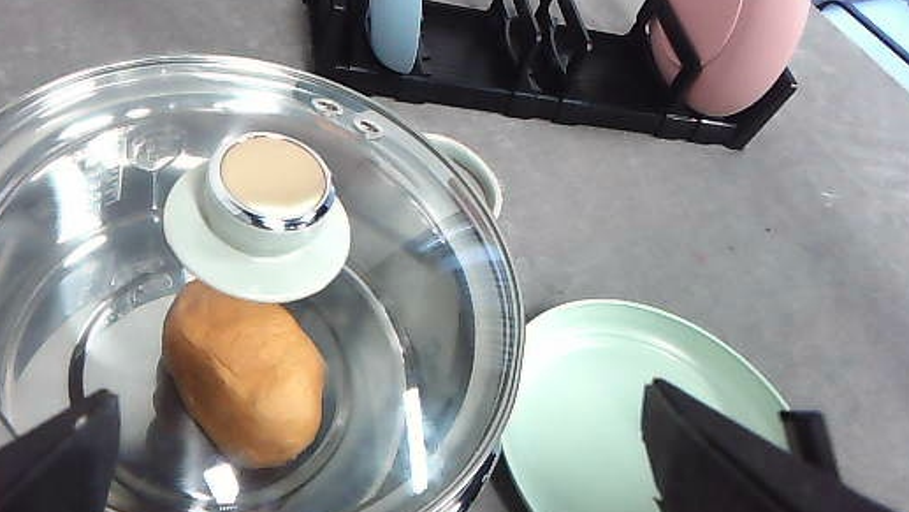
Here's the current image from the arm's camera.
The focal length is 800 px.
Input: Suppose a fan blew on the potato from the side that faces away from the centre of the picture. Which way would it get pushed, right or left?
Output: right
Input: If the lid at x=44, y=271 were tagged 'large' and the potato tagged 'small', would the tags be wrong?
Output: no
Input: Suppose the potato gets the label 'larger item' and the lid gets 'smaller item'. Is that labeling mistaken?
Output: yes
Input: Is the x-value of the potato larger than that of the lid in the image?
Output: yes
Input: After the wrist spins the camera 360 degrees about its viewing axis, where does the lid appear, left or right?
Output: left
